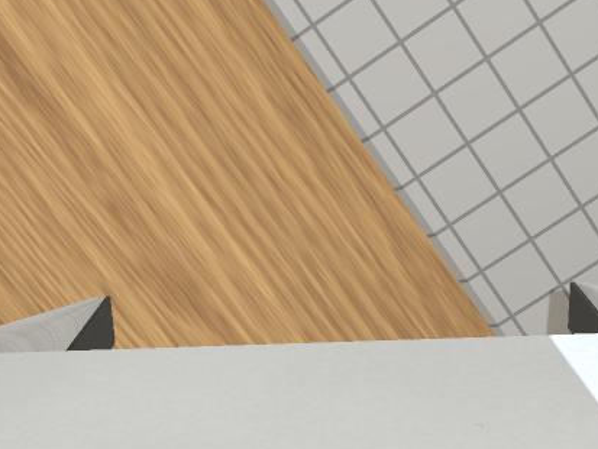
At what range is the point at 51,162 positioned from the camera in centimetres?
102.4

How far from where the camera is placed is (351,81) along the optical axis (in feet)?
0.503

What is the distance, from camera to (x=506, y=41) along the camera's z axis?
14.9 cm

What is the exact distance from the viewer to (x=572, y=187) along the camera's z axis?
0.517 feet

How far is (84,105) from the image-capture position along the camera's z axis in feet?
3.275
